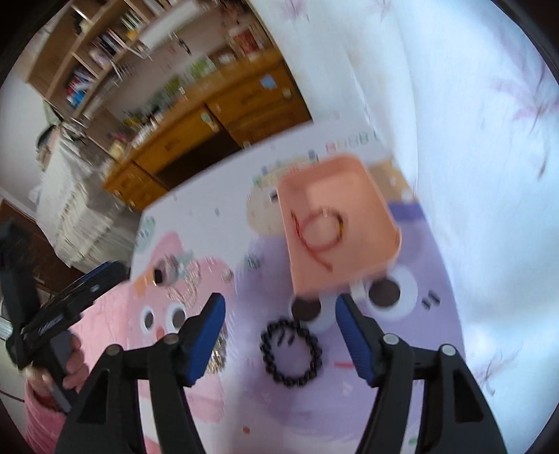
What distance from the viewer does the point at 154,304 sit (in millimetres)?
398

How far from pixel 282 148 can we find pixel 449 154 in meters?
0.34

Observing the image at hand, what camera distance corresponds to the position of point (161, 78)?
0.86m

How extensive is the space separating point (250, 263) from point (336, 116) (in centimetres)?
34.7

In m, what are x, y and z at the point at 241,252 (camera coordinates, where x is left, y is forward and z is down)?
(0.064, 0.347, 0.020)

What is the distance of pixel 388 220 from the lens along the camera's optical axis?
0.22 meters

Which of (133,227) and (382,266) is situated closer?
(382,266)

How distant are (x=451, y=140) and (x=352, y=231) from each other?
0.625 ft

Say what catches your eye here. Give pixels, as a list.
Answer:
- red cord bracelet [321, 231]
- black bead bracelet [292, 353]
- peach tray [349, 269]

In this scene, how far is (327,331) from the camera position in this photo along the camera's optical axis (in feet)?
0.80

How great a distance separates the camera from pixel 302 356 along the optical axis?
0.797 ft

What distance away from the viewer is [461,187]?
113 millimetres

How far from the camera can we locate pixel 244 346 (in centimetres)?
27.9

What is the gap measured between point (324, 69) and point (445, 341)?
0.50 metres

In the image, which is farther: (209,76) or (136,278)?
(209,76)

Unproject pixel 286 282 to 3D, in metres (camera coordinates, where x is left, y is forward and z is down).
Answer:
(-0.008, 0.294, 0.058)

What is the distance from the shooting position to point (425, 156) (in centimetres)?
15.7

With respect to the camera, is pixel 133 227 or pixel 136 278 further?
pixel 133 227
